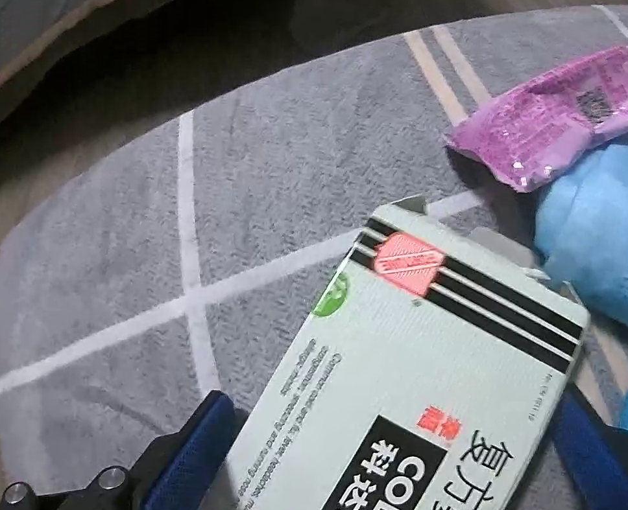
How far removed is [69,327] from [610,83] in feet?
0.800

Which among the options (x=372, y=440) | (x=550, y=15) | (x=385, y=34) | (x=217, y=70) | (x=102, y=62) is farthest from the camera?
(x=102, y=62)

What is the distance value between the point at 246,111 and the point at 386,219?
3.91 inches

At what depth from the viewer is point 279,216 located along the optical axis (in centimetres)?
15.0

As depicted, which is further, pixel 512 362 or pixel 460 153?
pixel 460 153

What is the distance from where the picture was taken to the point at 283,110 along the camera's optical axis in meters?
0.172

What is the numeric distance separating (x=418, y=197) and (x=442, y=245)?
0.114 ft

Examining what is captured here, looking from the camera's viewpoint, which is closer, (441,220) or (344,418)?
(344,418)

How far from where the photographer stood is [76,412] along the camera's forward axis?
0.137 metres

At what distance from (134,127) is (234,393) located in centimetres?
57.1

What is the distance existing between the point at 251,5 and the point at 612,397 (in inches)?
31.59

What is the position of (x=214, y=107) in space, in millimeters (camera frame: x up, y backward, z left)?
(71, -183, 51)

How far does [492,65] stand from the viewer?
6.30 inches

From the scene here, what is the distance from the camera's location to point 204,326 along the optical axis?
0.139m

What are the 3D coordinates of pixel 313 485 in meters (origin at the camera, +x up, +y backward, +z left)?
(-0.058, -0.090, 0.003)

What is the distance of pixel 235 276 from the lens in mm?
144

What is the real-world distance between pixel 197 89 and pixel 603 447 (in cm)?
63.9

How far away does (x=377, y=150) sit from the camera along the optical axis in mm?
152

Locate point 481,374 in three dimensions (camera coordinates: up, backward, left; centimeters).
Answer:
(-3.1, -9.3, -4.3)

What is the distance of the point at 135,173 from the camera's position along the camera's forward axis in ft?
0.585

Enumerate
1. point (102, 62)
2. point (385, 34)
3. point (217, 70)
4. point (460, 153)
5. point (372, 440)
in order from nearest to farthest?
point (372, 440)
point (460, 153)
point (385, 34)
point (217, 70)
point (102, 62)

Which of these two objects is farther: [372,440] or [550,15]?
[550,15]

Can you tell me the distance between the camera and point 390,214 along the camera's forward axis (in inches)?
4.54
